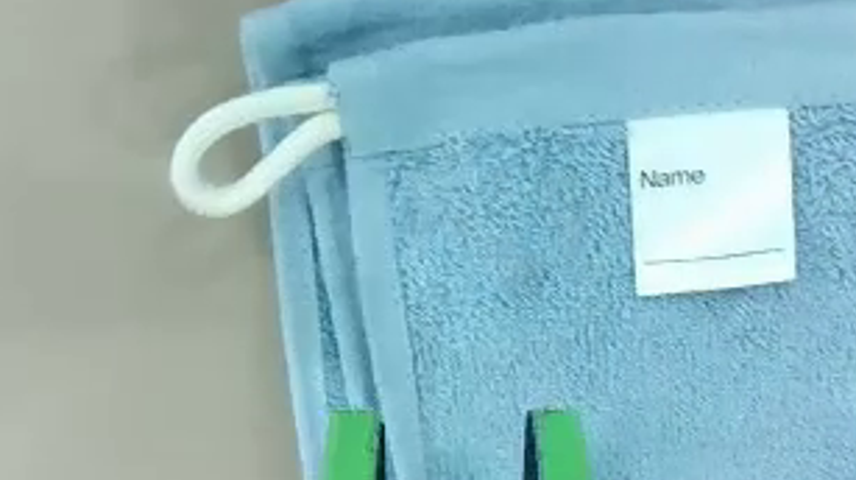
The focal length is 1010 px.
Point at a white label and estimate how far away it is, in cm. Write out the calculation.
Location: (709, 199)
Opposite edges: (706, 114), (718, 289)
Size in pixels = √((718 - 706)² + (289 - 114)²) = 175 px
Actual size ≈ 3.3 cm
Distance from the camera = focal length · actual size / size in pixels = 1010 · 3.3 / 175 = 19.0 cm
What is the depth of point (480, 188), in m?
0.184
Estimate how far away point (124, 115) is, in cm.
20.3
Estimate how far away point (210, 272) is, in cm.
21.0
